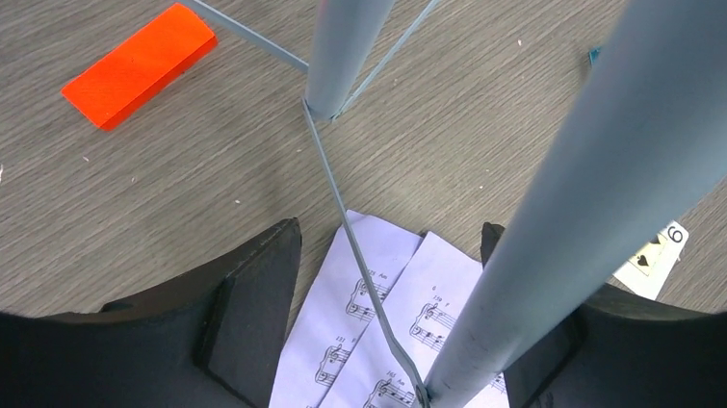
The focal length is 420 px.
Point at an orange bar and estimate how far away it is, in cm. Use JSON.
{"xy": [128, 76], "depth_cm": 21.1}
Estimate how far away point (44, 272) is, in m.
0.207
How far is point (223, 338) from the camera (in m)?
0.086
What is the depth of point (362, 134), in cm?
25.2
